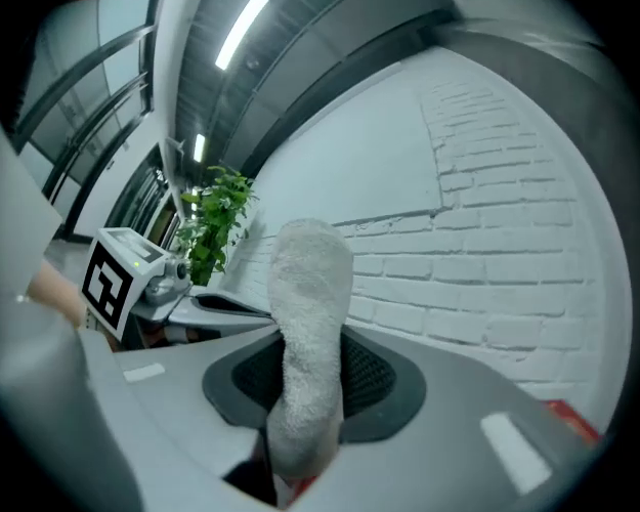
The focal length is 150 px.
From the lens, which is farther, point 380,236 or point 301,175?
point 301,175

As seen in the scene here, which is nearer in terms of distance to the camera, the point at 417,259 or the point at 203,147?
the point at 417,259

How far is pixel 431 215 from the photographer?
13.94 inches

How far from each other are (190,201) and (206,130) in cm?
298.6

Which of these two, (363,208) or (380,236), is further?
(363,208)

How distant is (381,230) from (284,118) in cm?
269.4

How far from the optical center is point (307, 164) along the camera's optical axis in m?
1.10

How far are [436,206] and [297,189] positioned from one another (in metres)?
0.89

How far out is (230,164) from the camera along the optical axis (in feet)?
10.06

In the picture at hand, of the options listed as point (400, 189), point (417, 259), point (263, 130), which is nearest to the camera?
point (417, 259)

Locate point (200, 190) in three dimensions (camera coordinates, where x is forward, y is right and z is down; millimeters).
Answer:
(1039, -1010, -539)

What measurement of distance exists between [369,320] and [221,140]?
4233mm

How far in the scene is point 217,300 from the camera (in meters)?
0.16

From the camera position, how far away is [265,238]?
3.570 feet

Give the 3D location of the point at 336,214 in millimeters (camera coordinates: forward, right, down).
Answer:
(628, 69, -173)

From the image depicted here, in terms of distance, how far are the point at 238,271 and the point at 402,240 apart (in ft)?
4.28

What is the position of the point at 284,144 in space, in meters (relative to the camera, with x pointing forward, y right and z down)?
(2.300, -0.628, -1.947)

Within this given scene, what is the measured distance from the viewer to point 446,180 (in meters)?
0.34

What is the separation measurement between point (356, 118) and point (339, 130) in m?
0.16

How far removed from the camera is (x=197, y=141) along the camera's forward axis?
8.413ft

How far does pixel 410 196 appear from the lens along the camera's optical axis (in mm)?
415

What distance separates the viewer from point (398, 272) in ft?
1.22

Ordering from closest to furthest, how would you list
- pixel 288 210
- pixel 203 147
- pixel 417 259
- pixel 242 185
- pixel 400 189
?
pixel 417 259 < pixel 400 189 < pixel 288 210 < pixel 242 185 < pixel 203 147
